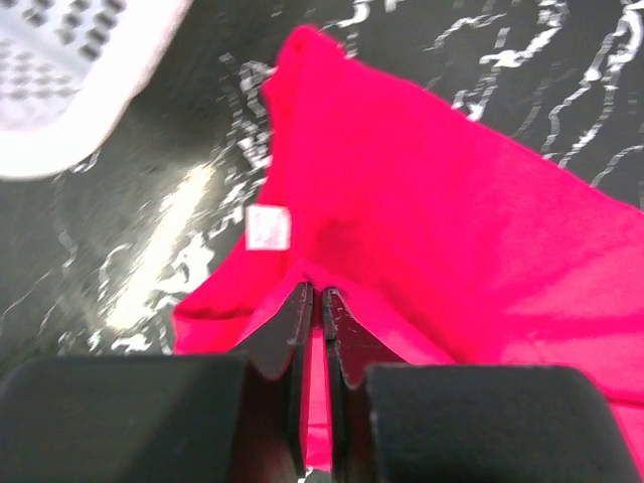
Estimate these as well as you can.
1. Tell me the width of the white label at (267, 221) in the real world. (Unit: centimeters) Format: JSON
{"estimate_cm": 2.6}
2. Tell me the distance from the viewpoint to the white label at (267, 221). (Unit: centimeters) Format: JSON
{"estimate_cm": 23.0}
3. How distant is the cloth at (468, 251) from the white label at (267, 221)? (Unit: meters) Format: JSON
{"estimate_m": 0.129}
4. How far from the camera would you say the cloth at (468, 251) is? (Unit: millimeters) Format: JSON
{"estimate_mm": 251}
